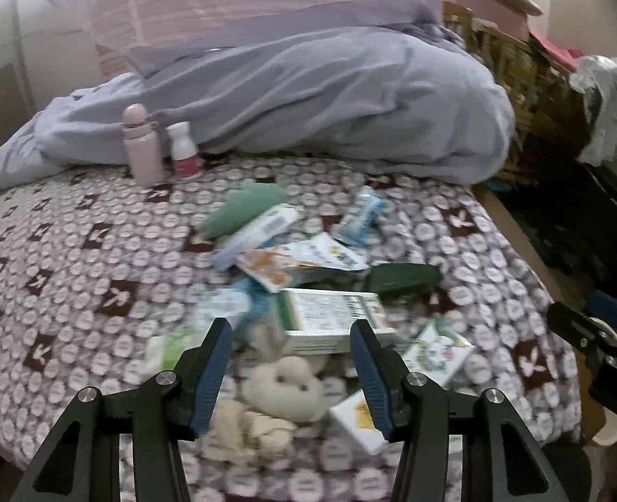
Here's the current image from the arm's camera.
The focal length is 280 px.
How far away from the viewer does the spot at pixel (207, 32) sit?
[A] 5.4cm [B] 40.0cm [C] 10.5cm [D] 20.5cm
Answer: [B] 40.0cm
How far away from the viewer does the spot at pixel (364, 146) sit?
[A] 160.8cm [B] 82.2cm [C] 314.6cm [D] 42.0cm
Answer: [D] 42.0cm
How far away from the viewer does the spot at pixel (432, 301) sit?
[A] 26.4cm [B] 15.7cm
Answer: [A] 26.4cm
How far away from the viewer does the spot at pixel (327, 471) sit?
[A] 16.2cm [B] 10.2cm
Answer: [A] 16.2cm
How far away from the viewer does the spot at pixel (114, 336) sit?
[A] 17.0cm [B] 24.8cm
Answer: [B] 24.8cm
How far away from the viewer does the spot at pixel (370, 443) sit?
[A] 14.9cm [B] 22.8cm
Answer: [A] 14.9cm
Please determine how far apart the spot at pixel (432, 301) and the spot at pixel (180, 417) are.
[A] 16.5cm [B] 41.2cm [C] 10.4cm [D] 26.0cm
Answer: [D] 26.0cm
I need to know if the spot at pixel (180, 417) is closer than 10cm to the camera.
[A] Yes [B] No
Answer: [A] Yes
